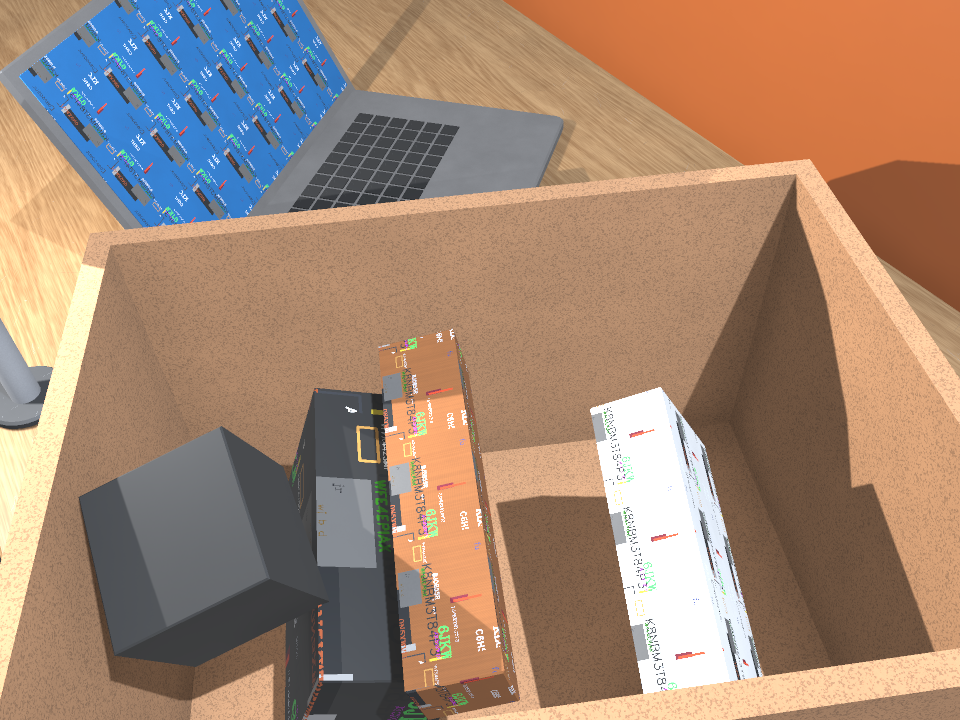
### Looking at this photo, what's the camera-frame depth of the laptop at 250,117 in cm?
83.7

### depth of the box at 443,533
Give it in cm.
41.5

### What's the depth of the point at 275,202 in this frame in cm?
84.4

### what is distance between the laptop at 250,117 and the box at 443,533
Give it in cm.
55.8

